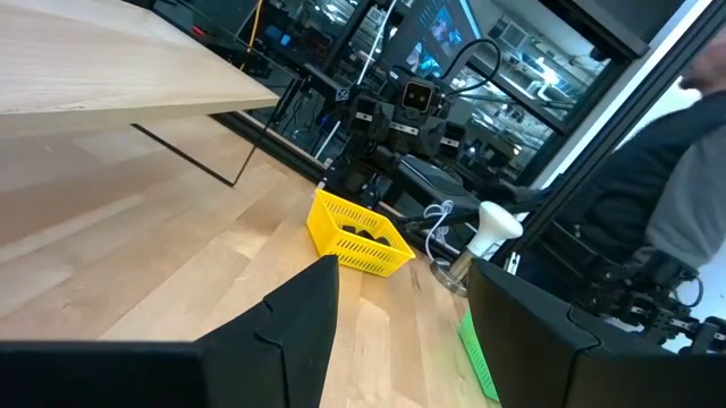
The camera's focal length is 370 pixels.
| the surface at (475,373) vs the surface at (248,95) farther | surface at (475,373) |
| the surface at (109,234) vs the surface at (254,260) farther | surface at (254,260) |
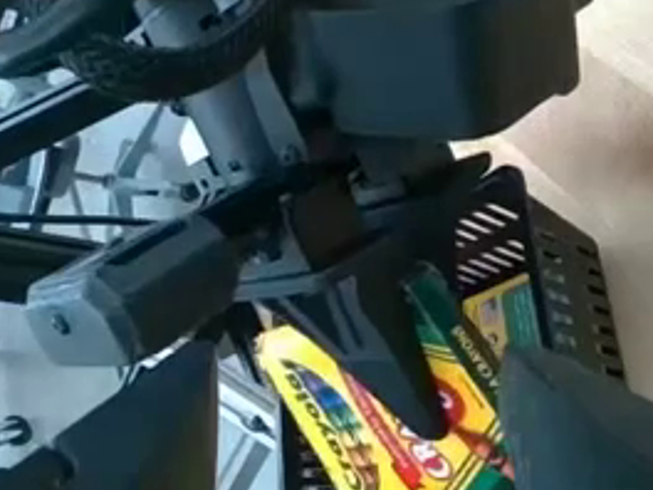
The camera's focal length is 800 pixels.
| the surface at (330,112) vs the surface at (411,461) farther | surface at (411,461) |
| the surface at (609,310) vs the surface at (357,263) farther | surface at (609,310) |
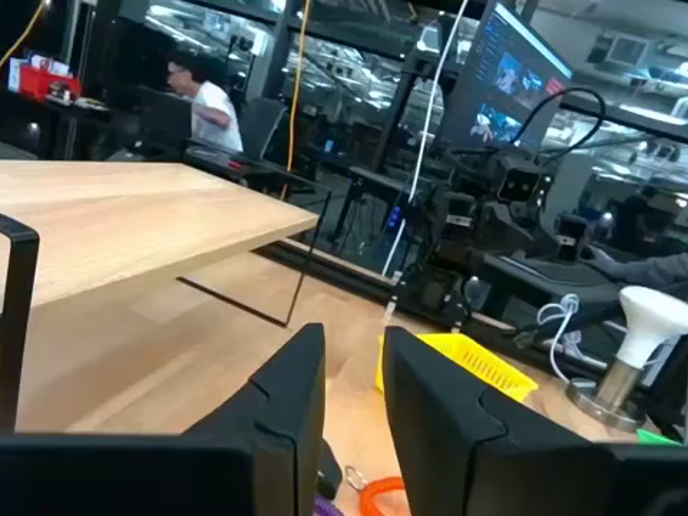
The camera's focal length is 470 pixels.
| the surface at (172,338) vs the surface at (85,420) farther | surface at (172,338) |
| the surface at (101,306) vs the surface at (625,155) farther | surface at (625,155) |
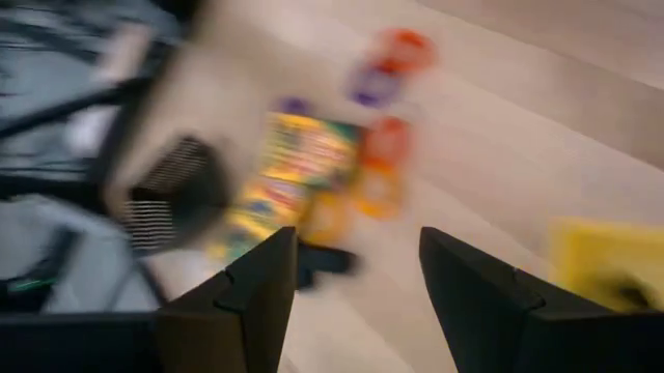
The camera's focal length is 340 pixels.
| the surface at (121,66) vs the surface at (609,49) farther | surface at (121,66) |
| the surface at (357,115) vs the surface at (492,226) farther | surface at (357,115) |
